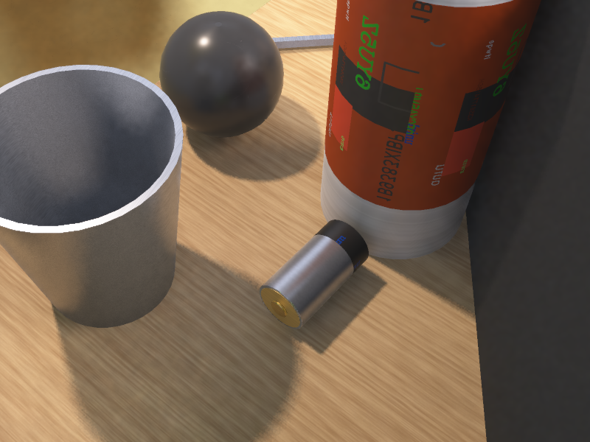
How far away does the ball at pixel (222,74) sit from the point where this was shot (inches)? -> Approximately 13.8 inches.
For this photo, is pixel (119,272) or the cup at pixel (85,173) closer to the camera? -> Pixel (119,272).
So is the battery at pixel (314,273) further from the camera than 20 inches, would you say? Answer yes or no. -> No.
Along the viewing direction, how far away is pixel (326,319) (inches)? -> Approximately 13.1 inches.
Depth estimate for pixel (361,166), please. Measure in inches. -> Approximately 12.3 inches.
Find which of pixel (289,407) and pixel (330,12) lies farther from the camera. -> Pixel (330,12).
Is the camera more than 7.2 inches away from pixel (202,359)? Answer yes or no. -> Yes.
